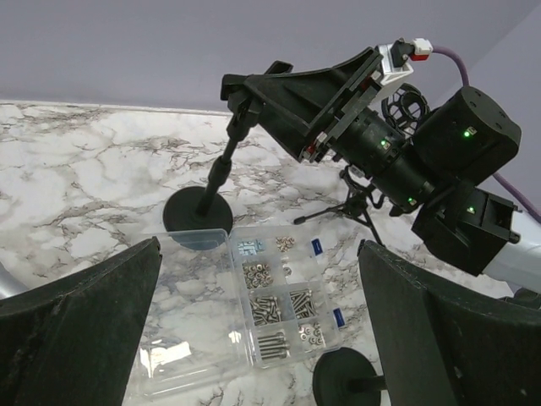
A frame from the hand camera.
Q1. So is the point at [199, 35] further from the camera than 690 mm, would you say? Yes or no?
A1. No

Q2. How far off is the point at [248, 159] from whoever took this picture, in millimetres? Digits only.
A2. 640

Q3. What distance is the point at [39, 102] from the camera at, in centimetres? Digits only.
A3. 52.4

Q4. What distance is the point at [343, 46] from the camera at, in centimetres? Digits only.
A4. 64.3

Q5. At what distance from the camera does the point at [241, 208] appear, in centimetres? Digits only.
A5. 57.4

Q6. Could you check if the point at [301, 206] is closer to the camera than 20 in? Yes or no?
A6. No

